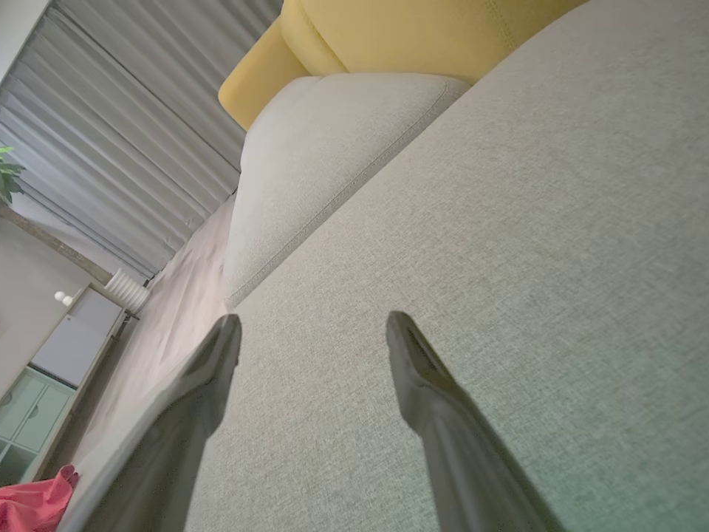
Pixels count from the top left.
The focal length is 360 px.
What depth does the camera see the garment seen at (12, 509) at?
That's 1 ft.

Depth of the spot at pixel (92, 50) from the viewer?
Close to 10 ft.

Give an estimate of the distance between the spot at pixel (689, 122) and the spot at pixel (246, 493).
Looks like 1 ft.

Which is at a greater distance from the camera, the spot at pixel (185, 292) or the spot at pixel (245, 455)?
That's the spot at pixel (185, 292).

Looking at this photo, would you say the spot at pixel (246, 493) is nearer to the camera than the spot at pixel (67, 349)?
Yes.

